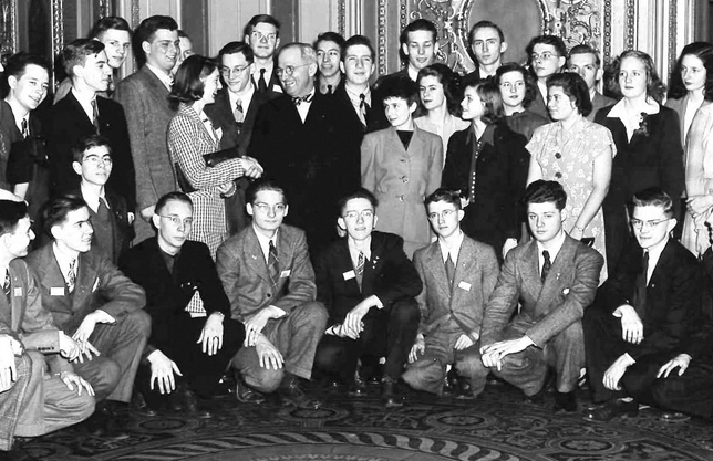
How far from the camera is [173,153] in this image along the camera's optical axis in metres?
5.24

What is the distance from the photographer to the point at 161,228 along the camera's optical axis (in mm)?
5004

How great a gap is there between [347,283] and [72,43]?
1.46m

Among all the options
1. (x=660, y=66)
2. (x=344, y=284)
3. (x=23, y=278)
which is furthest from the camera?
(x=660, y=66)

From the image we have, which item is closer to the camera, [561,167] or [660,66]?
[561,167]

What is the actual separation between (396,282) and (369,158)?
1.97 ft

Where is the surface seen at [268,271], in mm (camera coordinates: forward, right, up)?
(5179, -355, -165)

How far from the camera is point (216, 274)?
16.6 ft

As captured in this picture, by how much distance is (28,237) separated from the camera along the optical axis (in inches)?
170

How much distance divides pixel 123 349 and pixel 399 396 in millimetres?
1082

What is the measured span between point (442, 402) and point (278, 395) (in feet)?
2.09

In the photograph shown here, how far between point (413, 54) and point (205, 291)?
63.7 inches

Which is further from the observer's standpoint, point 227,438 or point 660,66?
point 660,66

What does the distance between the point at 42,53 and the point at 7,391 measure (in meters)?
3.18

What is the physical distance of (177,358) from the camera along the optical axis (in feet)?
16.2

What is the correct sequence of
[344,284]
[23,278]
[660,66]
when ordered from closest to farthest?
[23,278] < [344,284] < [660,66]

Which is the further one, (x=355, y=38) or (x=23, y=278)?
(x=355, y=38)

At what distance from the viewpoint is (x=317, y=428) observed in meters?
4.60

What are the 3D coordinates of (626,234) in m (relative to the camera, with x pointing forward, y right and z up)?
(5.34, 1.11, -0.02)

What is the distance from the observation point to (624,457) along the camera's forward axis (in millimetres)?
4241

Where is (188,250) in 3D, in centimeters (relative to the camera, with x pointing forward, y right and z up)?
(500, -65, -8)

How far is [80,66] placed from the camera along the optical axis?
4.98 metres

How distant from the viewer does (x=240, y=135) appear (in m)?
5.50
